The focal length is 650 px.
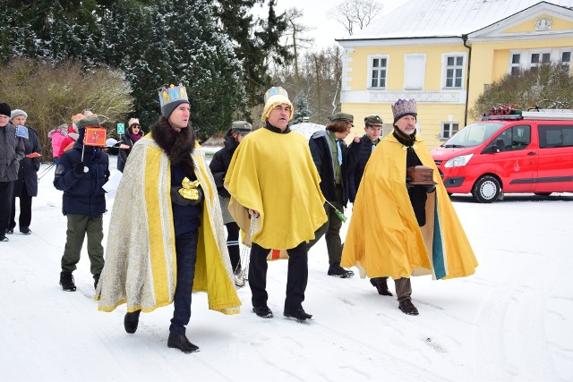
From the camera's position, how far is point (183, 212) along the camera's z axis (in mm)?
5109

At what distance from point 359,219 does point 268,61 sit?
1326 inches

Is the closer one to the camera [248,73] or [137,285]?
[137,285]

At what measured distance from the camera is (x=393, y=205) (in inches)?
249

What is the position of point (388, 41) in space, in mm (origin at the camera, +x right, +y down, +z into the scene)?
(5242, -7714, 33375)

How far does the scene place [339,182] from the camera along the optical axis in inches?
310

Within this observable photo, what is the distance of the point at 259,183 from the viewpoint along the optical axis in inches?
230

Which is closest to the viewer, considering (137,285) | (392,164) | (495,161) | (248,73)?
(137,285)

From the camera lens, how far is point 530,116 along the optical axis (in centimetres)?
1609

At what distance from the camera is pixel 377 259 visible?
20.8 ft

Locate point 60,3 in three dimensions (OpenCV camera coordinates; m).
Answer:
(-9.65, -8.03, 27.62)

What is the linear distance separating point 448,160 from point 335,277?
28.5ft

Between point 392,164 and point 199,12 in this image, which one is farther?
point 199,12

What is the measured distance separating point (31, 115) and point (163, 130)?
18842 millimetres

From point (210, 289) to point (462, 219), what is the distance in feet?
26.5

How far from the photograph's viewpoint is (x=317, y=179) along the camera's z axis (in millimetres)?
6055

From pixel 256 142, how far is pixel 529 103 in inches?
831

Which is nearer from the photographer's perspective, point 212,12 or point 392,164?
point 392,164

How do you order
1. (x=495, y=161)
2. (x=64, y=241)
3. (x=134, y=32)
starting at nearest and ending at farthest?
(x=64, y=241) → (x=495, y=161) → (x=134, y=32)

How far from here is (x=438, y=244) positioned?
6.50m

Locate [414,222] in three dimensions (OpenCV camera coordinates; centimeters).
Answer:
(125, 31, 634)

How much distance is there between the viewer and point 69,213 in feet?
22.4

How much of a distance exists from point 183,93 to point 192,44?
26.5m
